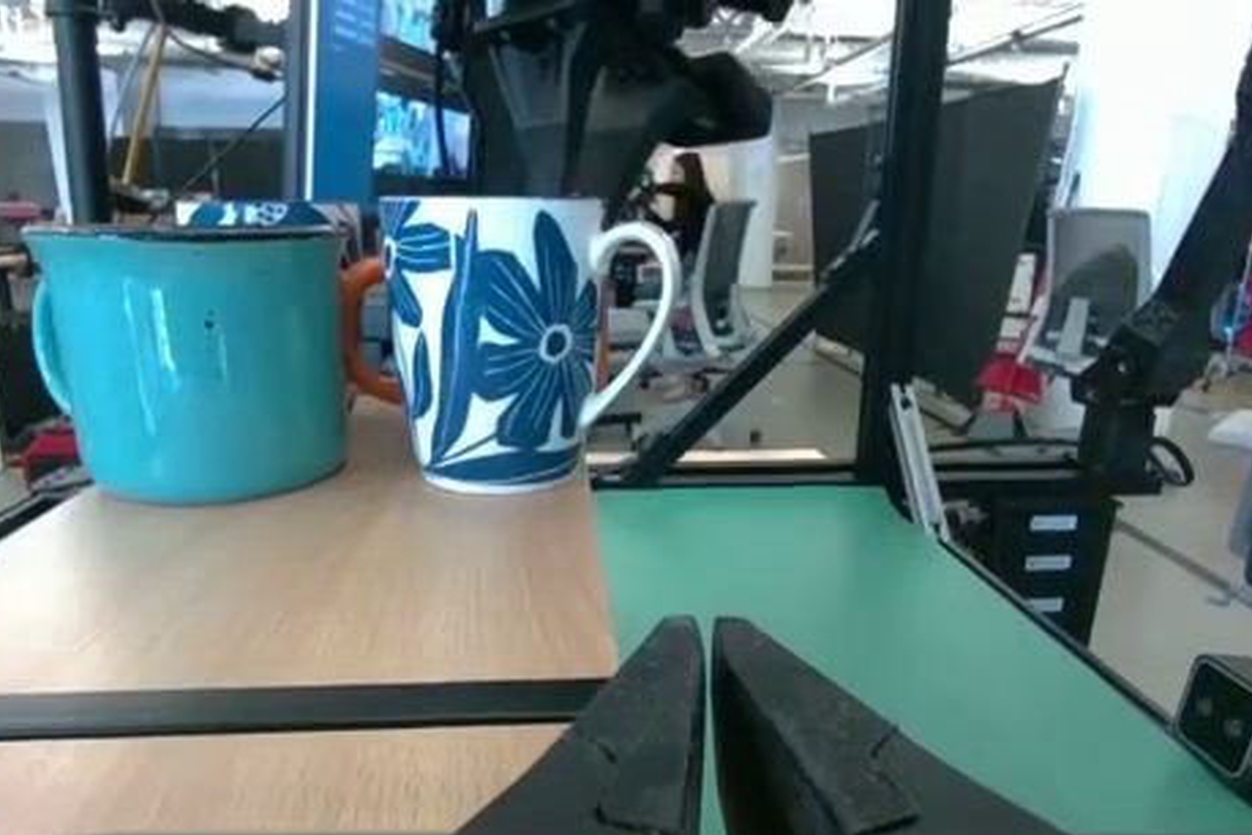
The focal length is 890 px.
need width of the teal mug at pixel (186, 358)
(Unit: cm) 10.8 cm
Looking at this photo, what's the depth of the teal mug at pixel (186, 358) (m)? 0.302 m
